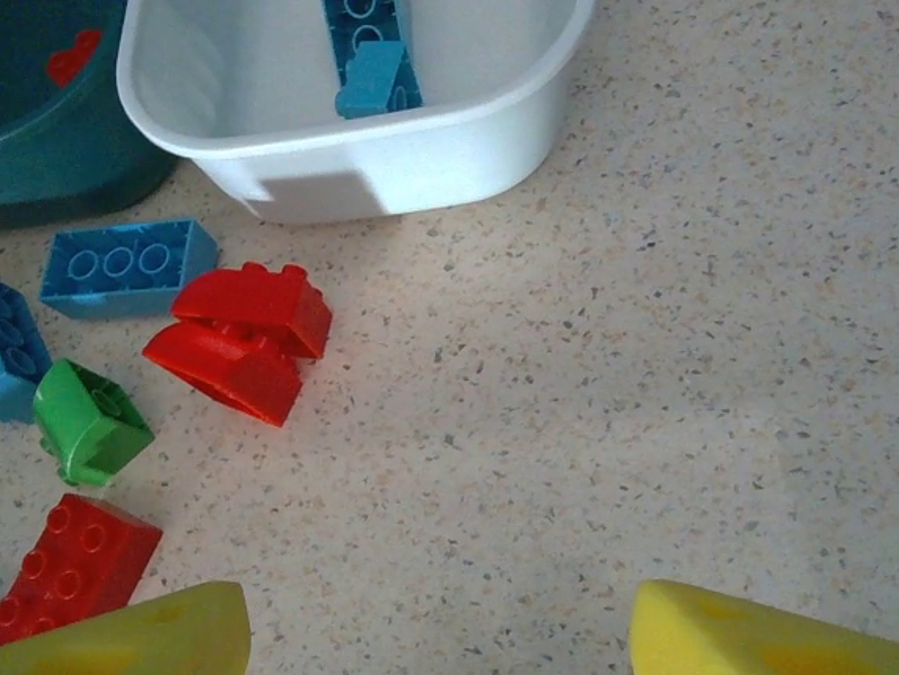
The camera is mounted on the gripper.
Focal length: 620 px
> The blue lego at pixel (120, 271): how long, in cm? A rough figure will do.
7 cm
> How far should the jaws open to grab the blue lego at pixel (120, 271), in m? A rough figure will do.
0.04 m
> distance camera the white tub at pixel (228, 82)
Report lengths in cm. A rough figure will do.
27 cm
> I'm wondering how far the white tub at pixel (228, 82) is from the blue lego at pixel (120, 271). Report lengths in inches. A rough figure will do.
4 in
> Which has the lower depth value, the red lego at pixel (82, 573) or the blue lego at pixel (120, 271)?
the red lego
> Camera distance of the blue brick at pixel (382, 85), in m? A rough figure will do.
0.23 m
